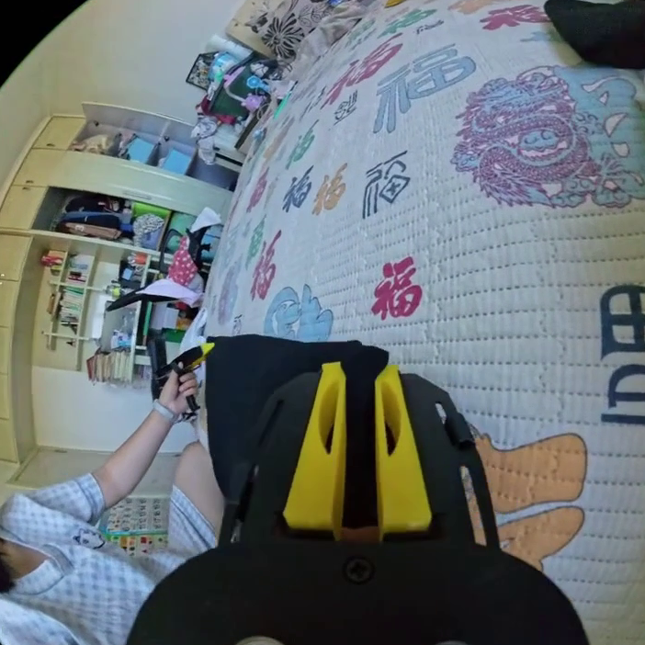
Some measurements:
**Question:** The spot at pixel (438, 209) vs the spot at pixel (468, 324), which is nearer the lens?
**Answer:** The spot at pixel (468, 324)

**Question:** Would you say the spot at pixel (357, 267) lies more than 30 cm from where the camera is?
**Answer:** No

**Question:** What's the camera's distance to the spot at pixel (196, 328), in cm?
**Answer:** Around 81.1 cm

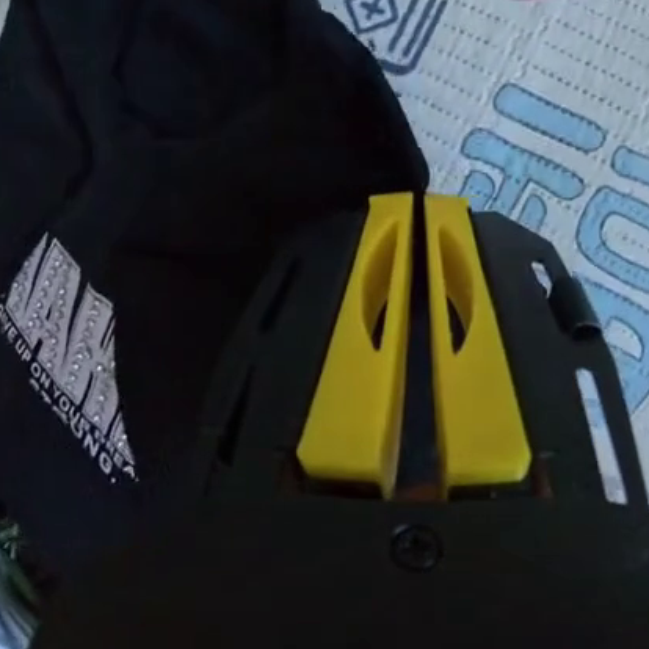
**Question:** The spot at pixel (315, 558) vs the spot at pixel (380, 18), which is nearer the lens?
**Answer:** The spot at pixel (315, 558)

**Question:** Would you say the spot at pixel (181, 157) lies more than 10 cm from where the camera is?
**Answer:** Yes

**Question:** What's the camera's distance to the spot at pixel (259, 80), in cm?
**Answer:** Around 21.1 cm

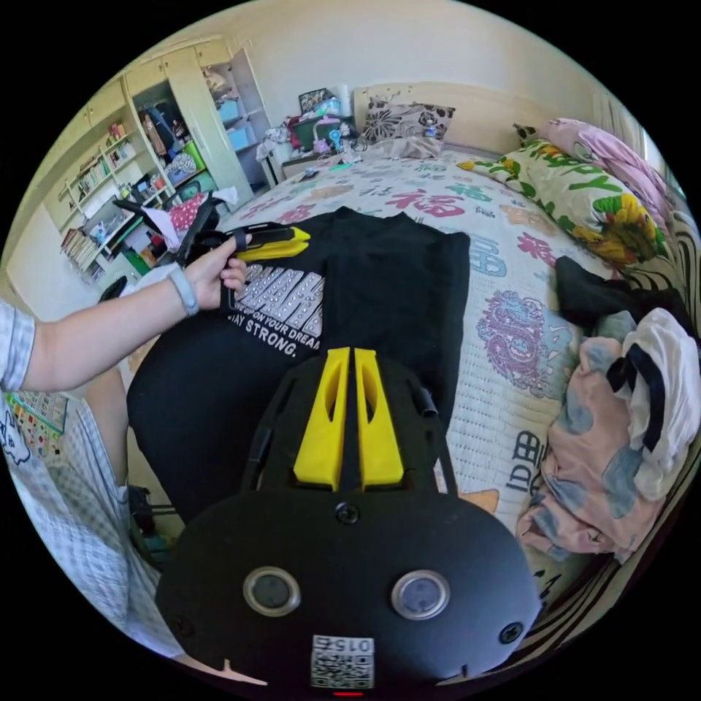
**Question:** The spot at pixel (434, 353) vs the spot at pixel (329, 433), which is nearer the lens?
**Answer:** The spot at pixel (329, 433)

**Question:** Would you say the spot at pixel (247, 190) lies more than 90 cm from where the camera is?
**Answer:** Yes

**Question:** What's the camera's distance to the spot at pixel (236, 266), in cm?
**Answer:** Around 26.9 cm

